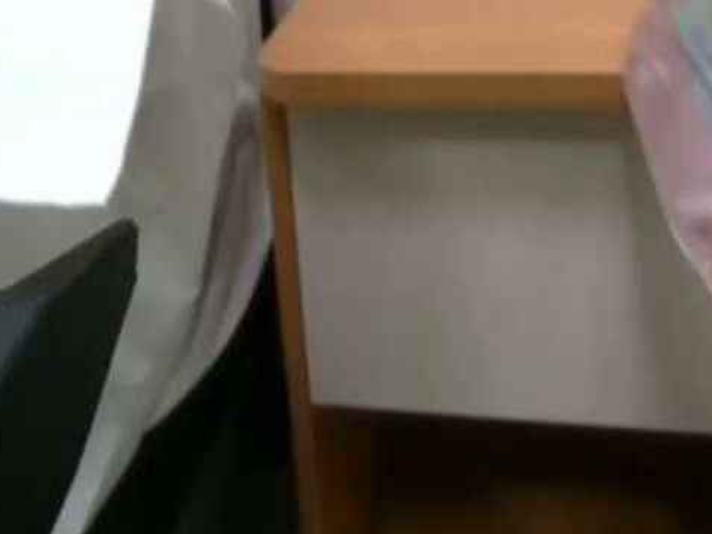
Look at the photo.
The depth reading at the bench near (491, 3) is 39.7 centimeters.
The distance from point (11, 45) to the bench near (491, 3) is 33.5 centimeters.
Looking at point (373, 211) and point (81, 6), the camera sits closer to point (81, 6).
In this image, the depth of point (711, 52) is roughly 30.2 centimeters.
